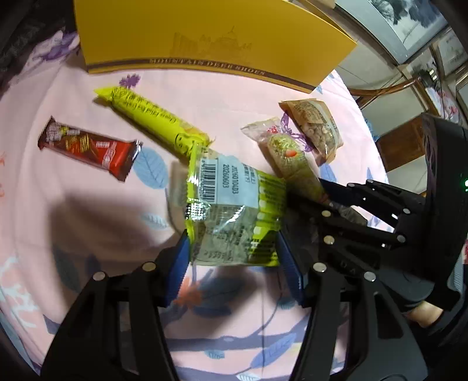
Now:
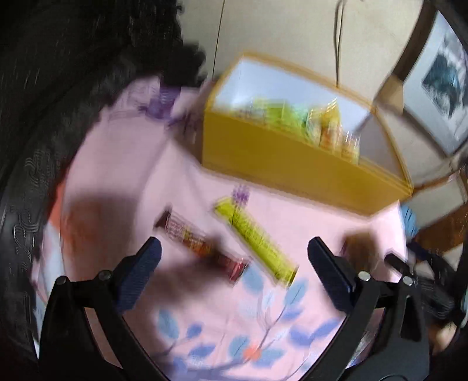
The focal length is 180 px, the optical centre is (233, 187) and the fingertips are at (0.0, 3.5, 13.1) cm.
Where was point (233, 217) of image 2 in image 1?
[112, 94]
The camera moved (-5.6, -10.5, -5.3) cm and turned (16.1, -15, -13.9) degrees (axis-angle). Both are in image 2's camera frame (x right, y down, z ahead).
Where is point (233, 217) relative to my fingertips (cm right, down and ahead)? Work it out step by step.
Match in image 1: (112, 94)
Lens distortion: too large to triangulate
Depth by eye ~ 22.3 cm
Right of the camera = (x - centre x) * depth / focal length = (233 - 233) * 22.3 / 180 = 0.0 cm
Down from the camera = (y - centre y) * depth / focal length = (217 - 187) * 22.3 / 180 = 3.7 cm
From the fingertips = (right, down, depth) - fingertips = (0.0, 3.7, 22.3) - (0.0, 3.5, 13.1) = (0.0, 0.2, 9.2) cm
If I closed now, would that point be between the fingertips? no
